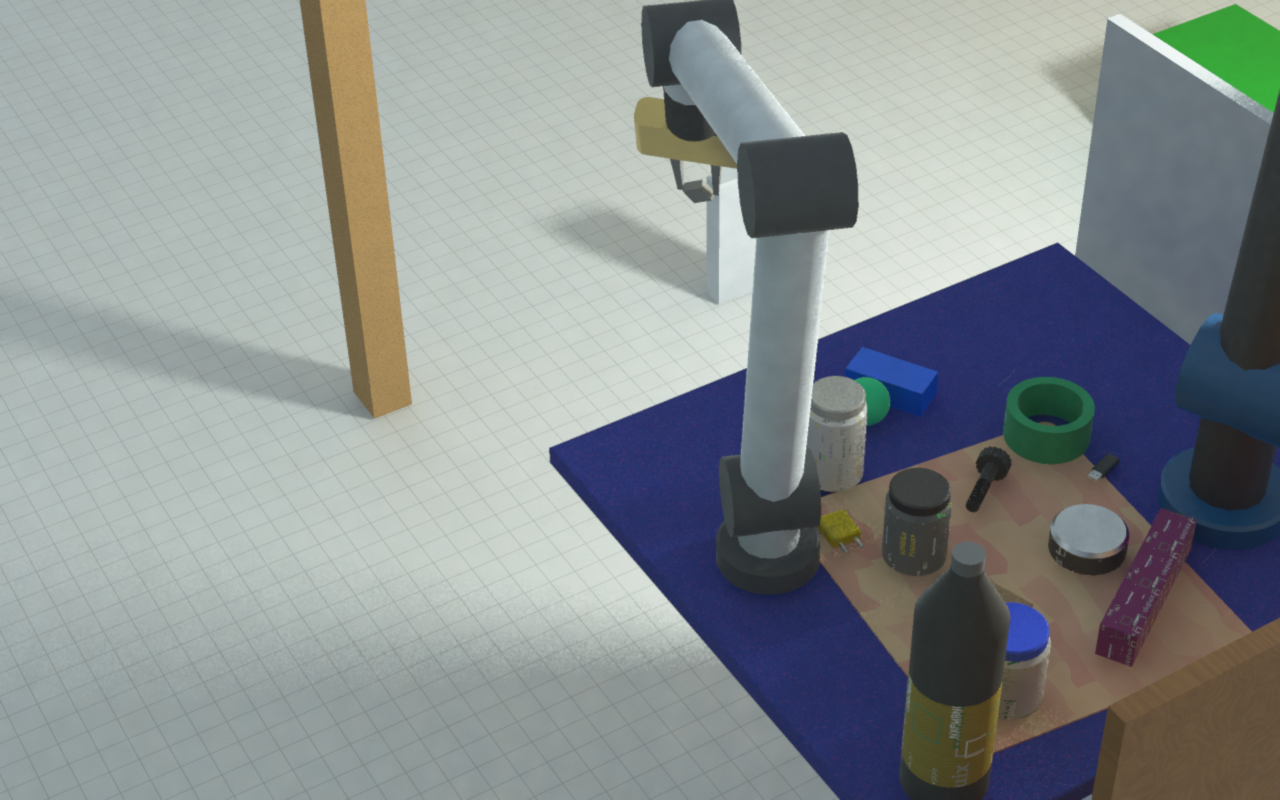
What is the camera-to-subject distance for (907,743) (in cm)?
207.4

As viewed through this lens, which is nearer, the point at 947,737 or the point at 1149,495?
the point at 947,737

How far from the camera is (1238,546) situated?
236.1cm

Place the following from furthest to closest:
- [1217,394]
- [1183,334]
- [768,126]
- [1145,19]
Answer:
[1145,19], [1183,334], [1217,394], [768,126]

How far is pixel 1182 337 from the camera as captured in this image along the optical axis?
2728 millimetres

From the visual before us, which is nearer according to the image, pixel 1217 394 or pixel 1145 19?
pixel 1217 394

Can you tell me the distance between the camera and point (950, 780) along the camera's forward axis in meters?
2.063

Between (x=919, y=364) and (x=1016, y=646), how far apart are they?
57.8 cm

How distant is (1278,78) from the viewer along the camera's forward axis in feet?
13.828

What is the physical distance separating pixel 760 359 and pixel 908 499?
289 mm

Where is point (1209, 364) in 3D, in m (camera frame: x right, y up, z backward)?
(0.600, 0.037, -2.269)

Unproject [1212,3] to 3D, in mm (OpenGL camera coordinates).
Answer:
(1296, 897, -4872)

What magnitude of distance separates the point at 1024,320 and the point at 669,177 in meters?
1.782

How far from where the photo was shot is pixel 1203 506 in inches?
93.43

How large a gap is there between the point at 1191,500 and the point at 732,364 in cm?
161.1

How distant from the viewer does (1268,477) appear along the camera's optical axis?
93.15 inches

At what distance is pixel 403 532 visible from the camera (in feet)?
11.806
